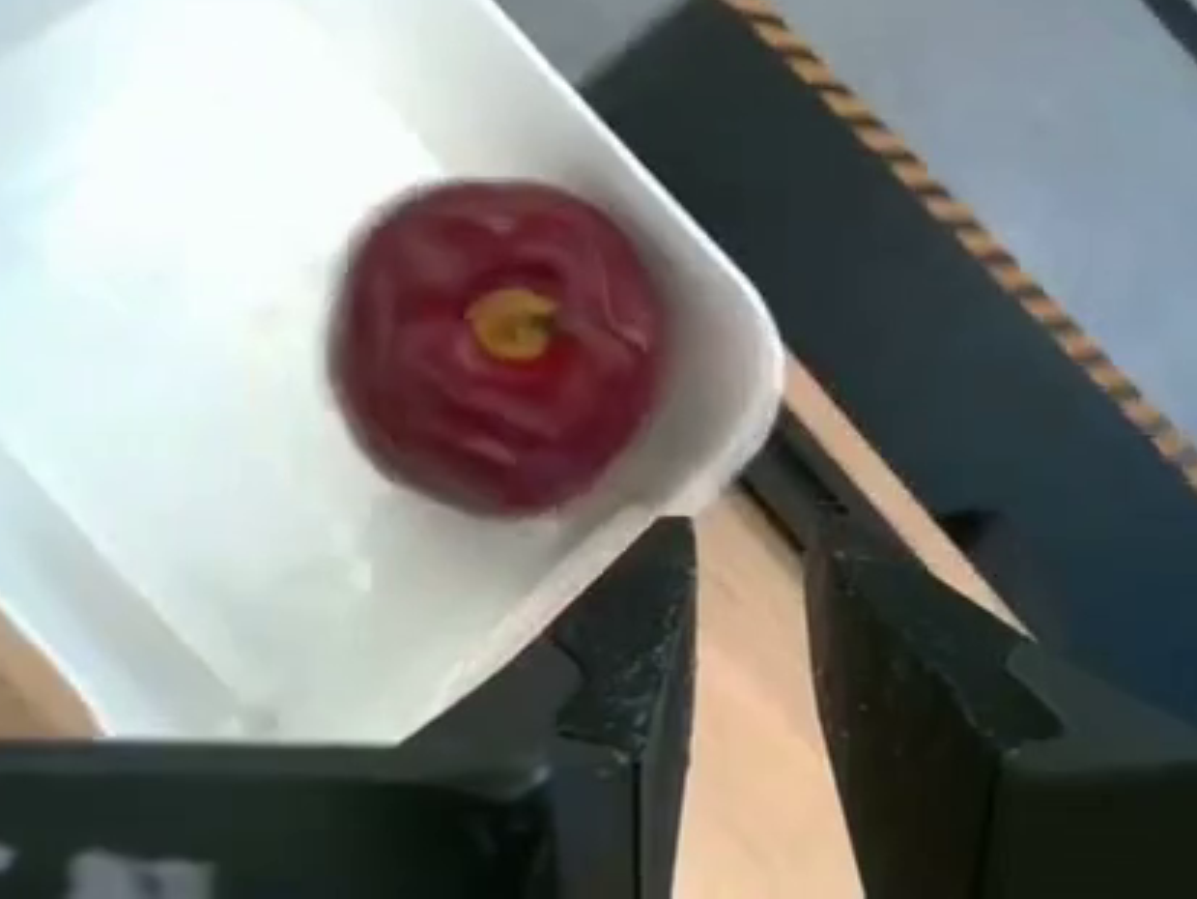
Input: As seen in the photo, which lies farther from the camera: the fruit or the tray?
Output: The tray.
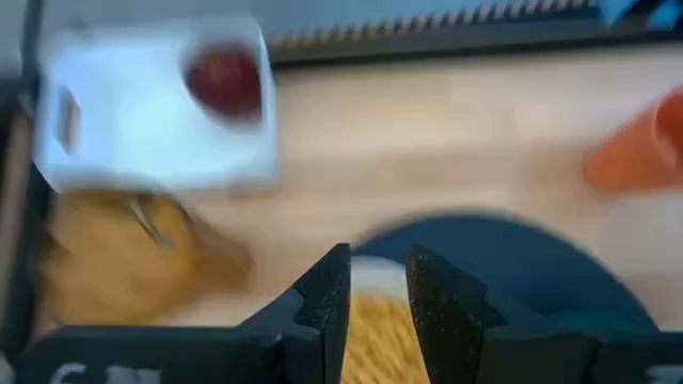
Input: As seen in the photo, which lies farther from the camera: the red fruit or the white tray?
Output: The white tray.
